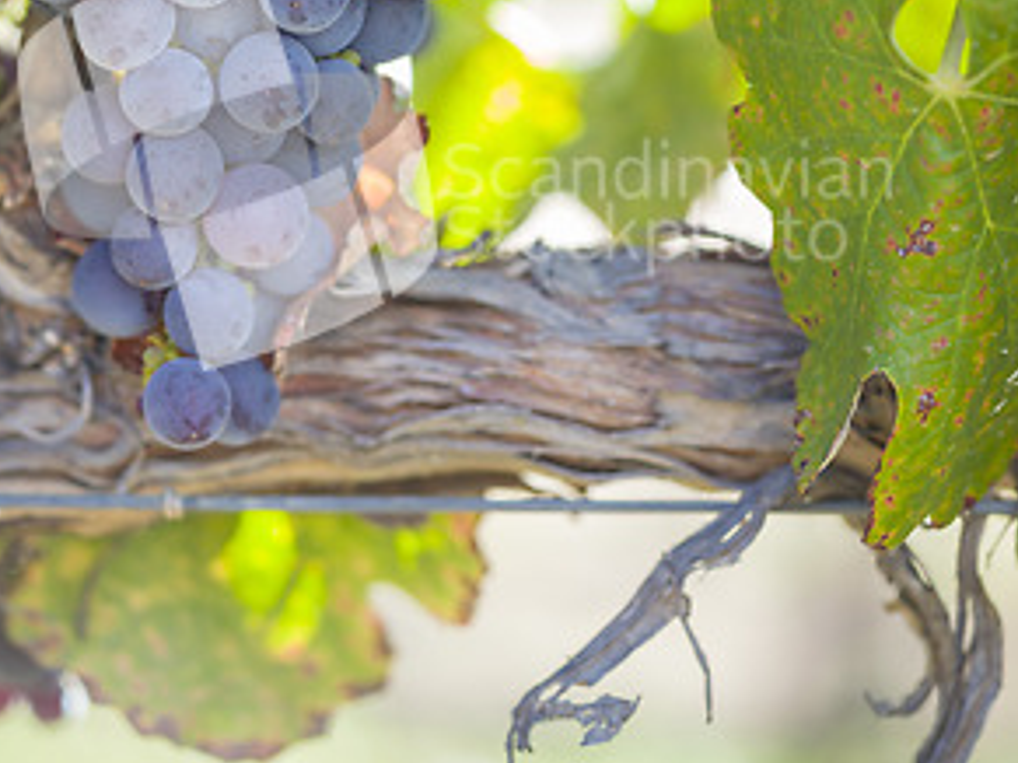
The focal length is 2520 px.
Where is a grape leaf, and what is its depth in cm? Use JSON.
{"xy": [236, 617], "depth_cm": 46.8}
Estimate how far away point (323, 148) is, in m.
0.370
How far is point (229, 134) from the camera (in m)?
0.359
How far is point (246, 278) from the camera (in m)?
0.371
